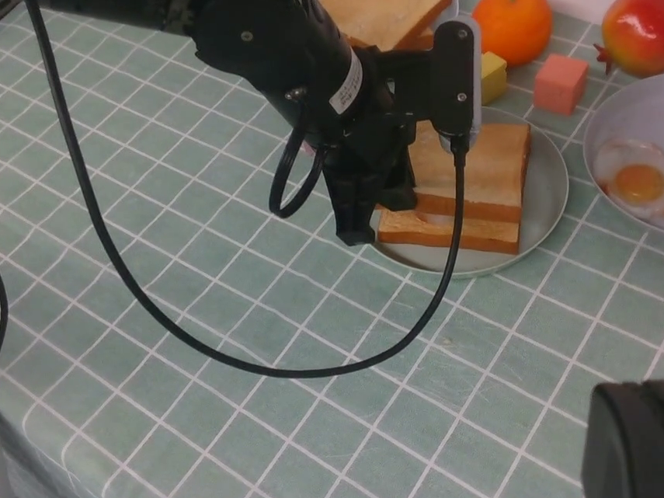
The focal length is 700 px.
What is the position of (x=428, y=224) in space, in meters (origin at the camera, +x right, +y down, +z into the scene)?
(0.079, -0.020, 0.575)

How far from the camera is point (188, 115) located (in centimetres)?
74.7

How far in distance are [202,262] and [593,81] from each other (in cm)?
40.2

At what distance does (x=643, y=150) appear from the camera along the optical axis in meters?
0.596

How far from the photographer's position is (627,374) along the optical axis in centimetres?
49.3

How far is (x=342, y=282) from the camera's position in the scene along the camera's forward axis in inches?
23.08

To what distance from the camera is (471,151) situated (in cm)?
58.1

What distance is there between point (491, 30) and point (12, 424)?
21.33 inches

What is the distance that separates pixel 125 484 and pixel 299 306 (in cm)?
18.6

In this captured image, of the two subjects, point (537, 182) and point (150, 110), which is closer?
point (537, 182)

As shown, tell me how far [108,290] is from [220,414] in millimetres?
170

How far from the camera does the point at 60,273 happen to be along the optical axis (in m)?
0.652

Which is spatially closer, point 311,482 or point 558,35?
point 311,482

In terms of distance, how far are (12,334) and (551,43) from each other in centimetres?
57.4

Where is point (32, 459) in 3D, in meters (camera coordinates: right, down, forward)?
(-0.247, 0.174, 0.589)

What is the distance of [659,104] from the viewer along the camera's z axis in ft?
2.053

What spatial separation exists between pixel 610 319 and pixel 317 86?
286 mm

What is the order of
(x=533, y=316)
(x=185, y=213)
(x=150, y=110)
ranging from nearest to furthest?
(x=533, y=316) → (x=185, y=213) → (x=150, y=110)

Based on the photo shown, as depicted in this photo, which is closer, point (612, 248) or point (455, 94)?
point (455, 94)

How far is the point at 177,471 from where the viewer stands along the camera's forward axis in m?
0.516

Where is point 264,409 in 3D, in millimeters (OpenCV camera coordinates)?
(-51, 122, 532)

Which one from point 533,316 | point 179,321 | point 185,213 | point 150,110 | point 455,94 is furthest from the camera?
point 150,110

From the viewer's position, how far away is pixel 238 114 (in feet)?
2.407
